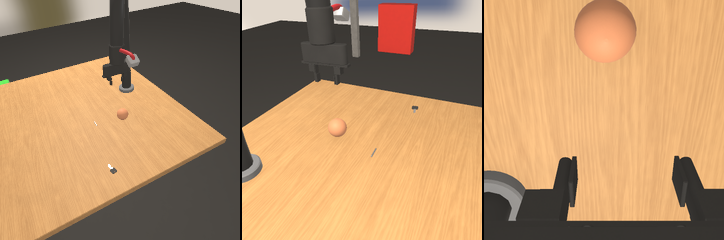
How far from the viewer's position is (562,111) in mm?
363

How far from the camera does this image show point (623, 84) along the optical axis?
0.35m

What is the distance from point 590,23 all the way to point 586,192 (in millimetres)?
243

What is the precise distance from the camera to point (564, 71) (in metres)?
0.34

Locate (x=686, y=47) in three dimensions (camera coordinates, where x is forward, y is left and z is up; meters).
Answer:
(0.329, -0.086, 0.075)

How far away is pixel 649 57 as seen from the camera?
1.094 feet

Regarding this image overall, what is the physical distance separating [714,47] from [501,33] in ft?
0.72

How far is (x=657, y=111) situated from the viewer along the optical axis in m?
0.37

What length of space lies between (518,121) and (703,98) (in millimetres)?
215

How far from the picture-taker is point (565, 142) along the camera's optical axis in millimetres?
385

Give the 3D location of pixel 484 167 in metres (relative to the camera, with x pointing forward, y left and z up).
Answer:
(0.401, 0.152, -0.060)

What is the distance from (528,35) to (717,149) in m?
0.26

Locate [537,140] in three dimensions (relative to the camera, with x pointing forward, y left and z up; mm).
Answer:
(382, 80, -25)

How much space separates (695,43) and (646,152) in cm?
14.5

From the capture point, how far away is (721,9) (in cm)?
31.1

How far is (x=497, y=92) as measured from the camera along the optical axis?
348 mm

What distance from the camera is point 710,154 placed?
40.2 centimetres
